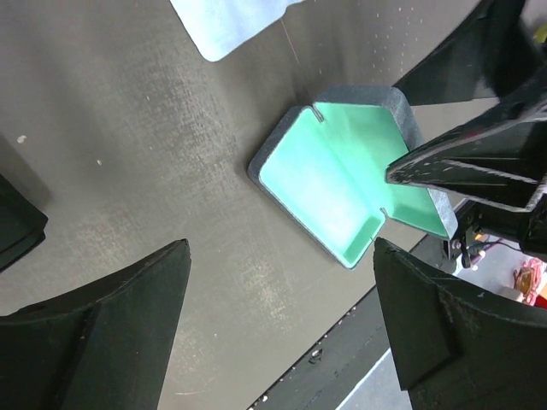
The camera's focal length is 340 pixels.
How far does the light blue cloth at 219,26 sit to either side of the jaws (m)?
left: 0.037 m
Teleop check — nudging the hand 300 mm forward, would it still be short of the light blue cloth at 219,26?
no
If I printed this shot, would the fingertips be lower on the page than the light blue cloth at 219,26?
yes
